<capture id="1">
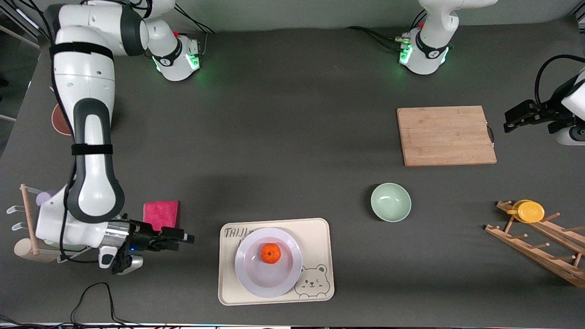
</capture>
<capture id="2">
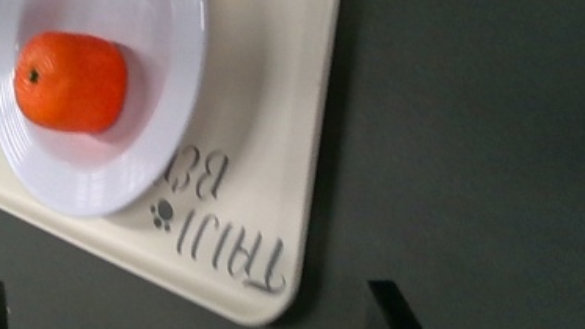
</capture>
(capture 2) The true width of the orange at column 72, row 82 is 7.2 cm.
